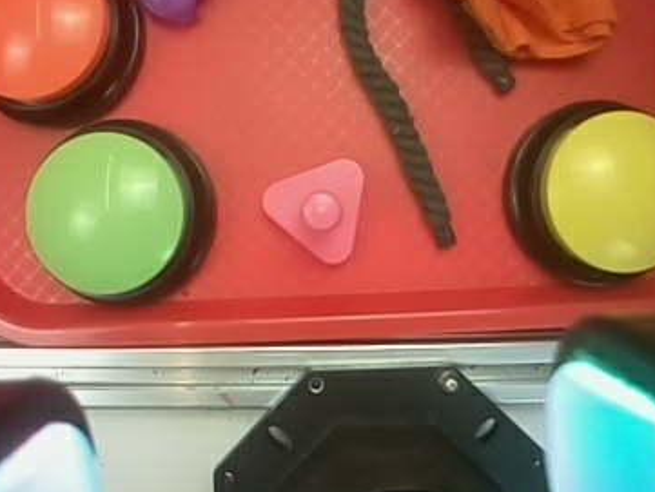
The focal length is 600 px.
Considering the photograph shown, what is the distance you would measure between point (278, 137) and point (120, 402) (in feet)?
0.471

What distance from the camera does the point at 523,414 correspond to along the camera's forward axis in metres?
0.281

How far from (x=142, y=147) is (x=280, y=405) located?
0.127 metres

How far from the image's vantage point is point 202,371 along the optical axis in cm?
27.8

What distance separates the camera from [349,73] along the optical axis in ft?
0.930

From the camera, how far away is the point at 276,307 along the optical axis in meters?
0.280

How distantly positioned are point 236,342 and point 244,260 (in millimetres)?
38

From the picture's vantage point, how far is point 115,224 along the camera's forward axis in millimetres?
248

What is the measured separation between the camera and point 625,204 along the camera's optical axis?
0.250m

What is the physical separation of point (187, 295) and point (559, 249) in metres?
0.171

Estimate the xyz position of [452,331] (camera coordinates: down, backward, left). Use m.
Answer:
(0.039, -0.276, -0.057)

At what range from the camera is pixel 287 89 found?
0.283 meters

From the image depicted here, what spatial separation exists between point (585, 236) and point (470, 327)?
0.210 feet

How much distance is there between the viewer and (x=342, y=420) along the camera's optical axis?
26.9 cm

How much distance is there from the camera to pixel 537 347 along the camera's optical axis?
27.7 centimetres

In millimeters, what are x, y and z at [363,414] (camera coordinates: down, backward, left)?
(75, -270, -16)

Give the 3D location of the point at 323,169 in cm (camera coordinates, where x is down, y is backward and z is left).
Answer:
(-3.5, -27.5, 0.2)

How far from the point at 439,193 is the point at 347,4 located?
98 millimetres
